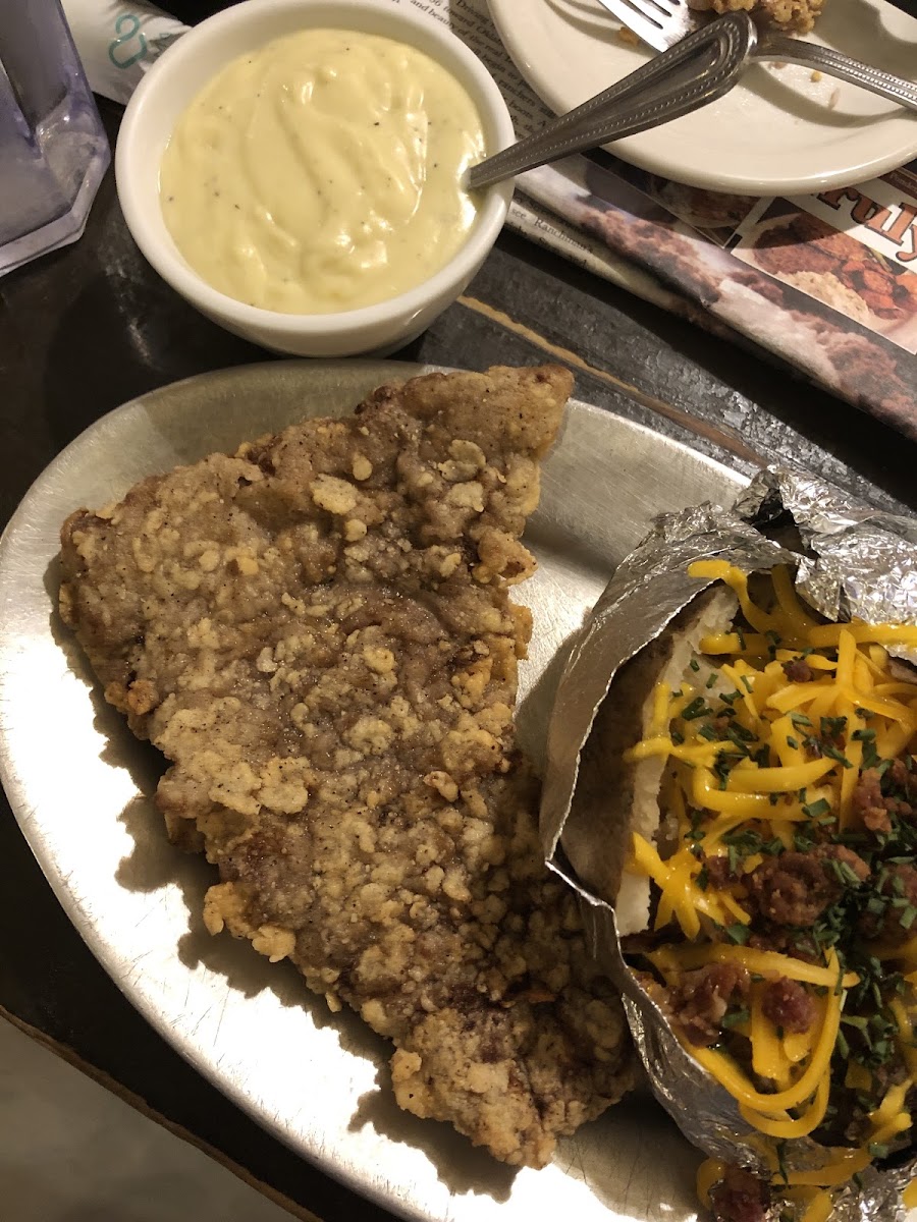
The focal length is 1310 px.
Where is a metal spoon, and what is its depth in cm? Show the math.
Position in the image: (637, 100)
Opposite edges: (469, 188), (757, 35)
Apparent size = sqrt((757 - 469)^2 + (188 - 35)^2) = 326 px
Actual size: about 9.3 cm
Distance = focal length * actual size / apparent size = 1310 * 9.3 / 326 = 37.4 cm
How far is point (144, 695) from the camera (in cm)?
35.0
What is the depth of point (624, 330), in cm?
45.9
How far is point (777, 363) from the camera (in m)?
0.454
